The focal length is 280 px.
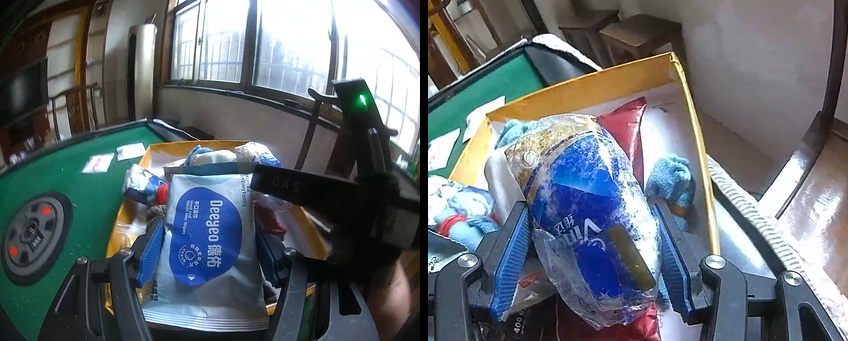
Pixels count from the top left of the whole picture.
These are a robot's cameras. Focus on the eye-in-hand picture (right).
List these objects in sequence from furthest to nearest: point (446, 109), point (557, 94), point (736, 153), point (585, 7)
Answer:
point (585, 7) > point (736, 153) > point (446, 109) > point (557, 94)

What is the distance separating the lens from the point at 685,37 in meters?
1.172

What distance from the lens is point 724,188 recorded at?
206 millimetres

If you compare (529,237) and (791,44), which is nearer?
(529,237)

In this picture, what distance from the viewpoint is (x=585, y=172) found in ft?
0.346

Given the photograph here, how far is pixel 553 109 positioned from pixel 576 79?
0.046 metres

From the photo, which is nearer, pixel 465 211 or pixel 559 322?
pixel 559 322

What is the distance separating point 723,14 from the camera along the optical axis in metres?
0.879

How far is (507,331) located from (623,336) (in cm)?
6.5

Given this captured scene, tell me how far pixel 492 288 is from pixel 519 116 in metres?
0.274

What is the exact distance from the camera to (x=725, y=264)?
0.274 ft

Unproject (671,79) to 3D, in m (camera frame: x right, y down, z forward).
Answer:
(0.036, -0.091, 0.272)

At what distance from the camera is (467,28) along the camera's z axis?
173.8cm

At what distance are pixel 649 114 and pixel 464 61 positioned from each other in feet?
7.662

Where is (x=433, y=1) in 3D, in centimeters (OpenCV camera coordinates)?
(-158.4, -133.6, 144.8)

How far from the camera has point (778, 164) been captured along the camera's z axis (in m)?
1.103

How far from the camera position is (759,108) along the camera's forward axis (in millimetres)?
1043
